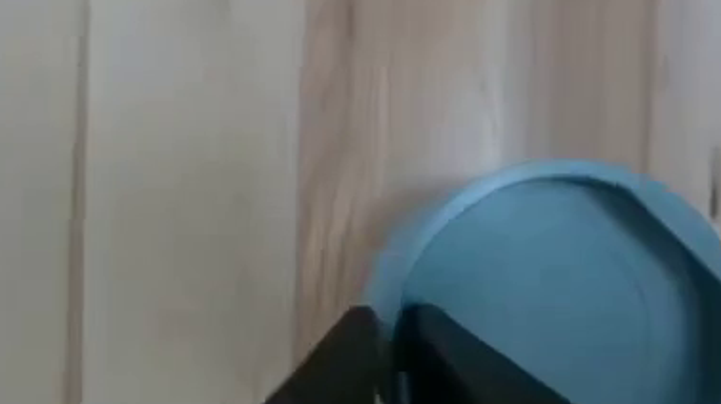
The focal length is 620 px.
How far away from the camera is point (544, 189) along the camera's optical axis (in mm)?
120

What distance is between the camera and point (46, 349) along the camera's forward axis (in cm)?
12.2

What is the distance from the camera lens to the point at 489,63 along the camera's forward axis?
5.26 inches

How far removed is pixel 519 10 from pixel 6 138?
109 mm

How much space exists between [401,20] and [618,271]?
0.219 ft

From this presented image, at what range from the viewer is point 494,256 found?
118 mm

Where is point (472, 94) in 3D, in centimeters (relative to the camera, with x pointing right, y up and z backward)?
(2.3, 2.3, -13.3)

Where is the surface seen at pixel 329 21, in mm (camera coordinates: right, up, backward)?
(-7, 37, -129)

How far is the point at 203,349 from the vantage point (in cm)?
12.6

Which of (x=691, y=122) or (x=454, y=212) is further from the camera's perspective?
(x=691, y=122)

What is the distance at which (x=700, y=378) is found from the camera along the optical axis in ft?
0.401

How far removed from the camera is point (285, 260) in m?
0.128

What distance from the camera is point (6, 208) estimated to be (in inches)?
4.75

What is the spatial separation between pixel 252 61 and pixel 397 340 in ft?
0.207

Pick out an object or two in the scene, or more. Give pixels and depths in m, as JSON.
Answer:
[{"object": "seventh can", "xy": [556, 303], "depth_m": 0.119}]
